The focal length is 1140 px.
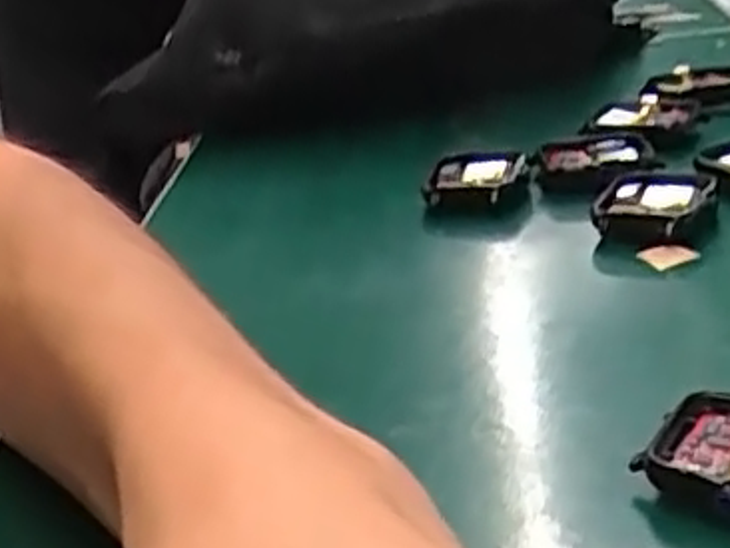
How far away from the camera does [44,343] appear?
0.243 m

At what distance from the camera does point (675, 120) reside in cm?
48.0

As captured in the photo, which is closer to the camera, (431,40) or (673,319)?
(673,319)

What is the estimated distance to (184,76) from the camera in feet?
1.843

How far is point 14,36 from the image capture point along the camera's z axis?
3.710ft

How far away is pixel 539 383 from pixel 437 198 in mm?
84

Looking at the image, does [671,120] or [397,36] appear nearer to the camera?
[671,120]

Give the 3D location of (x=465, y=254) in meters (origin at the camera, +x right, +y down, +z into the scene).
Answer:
(0.035, -0.007, 0.396)

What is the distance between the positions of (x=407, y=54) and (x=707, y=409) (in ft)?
1.068

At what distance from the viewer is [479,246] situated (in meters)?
0.399

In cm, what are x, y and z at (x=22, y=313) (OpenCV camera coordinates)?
(-7.8, 0.9, 25.9)

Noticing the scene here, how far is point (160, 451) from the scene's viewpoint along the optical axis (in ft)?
0.608

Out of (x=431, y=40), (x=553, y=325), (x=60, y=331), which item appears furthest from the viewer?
(x=431, y=40)

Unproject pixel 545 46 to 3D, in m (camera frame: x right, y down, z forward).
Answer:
(0.084, -0.106, 0.537)

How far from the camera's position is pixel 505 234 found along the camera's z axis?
404mm

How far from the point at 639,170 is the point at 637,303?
2.64 inches

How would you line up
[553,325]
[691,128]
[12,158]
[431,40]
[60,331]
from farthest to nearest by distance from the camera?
1. [431,40]
2. [691,128]
3. [553,325]
4. [12,158]
5. [60,331]

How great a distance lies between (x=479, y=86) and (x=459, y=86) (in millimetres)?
14

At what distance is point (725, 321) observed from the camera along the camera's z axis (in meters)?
0.379

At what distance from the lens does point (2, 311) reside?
0.268 metres

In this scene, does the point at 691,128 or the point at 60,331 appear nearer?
the point at 60,331

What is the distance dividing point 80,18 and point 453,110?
0.560 meters
